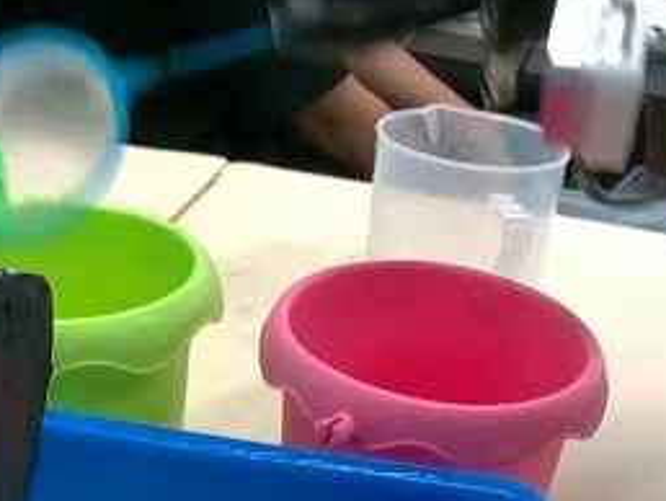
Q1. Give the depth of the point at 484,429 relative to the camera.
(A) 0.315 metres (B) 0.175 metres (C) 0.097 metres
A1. A

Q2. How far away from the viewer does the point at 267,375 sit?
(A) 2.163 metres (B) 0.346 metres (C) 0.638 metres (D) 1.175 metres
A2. B

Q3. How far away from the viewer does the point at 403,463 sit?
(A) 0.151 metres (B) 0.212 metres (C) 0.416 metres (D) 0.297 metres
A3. D

